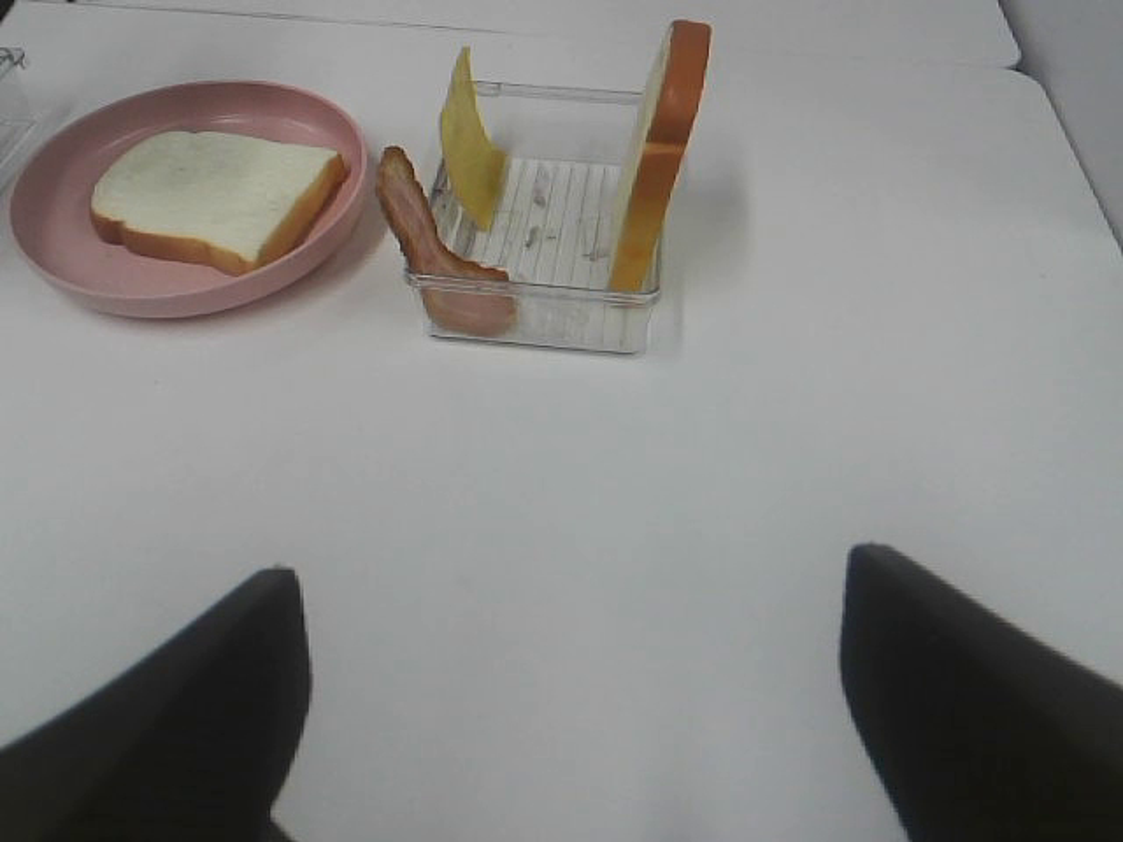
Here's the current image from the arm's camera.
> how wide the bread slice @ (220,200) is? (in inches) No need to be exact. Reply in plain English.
The estimated width of the bread slice @ (220,200) is 5 in.
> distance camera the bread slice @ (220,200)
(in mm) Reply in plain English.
The bread slice @ (220,200) lies at roughly 512 mm from the camera.
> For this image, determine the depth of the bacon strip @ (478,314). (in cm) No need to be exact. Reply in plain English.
The distance from the camera to the bacon strip @ (478,314) is 46 cm.
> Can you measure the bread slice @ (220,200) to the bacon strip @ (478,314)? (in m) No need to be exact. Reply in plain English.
The actual distance between the bread slice @ (220,200) and the bacon strip @ (478,314) is close to 0.18 m.
